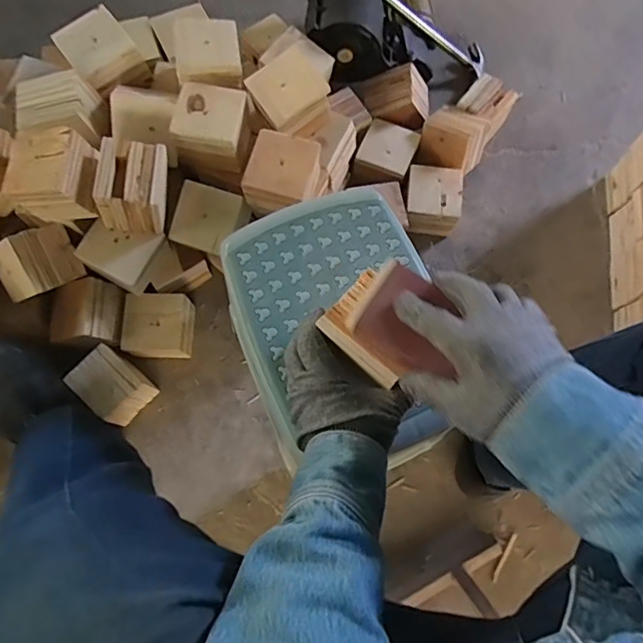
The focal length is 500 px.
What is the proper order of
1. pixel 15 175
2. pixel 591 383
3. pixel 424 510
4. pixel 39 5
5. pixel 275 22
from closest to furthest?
pixel 591 383 < pixel 15 175 < pixel 424 510 < pixel 275 22 < pixel 39 5

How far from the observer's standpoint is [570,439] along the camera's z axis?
0.33m

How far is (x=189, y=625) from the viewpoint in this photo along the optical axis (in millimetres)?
332

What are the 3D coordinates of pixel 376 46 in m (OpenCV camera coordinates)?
(0.096, -0.480, 0.870)

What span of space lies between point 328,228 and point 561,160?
25.53 inches

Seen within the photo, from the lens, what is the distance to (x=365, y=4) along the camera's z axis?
86.7cm

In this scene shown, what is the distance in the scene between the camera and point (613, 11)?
41.76 inches

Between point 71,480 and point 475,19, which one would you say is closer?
point 71,480

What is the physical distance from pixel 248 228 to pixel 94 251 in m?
0.29

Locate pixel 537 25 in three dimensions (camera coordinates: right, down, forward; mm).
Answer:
(456, -625, 1054)

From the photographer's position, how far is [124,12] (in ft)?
3.70

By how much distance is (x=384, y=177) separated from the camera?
90.8cm

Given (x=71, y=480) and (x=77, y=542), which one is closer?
(x=77, y=542)

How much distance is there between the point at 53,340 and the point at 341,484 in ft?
2.11

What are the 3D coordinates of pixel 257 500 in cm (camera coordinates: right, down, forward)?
(-10.3, 28.9, 80.5)

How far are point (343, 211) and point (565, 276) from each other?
20.71 inches

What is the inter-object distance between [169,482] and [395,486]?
0.36 meters

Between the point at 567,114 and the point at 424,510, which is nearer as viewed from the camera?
the point at 424,510

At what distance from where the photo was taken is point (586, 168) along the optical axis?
3.212 ft

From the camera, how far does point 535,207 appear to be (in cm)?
94.3

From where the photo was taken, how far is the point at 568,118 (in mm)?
1016

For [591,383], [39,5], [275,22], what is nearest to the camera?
[591,383]

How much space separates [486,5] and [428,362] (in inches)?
39.57
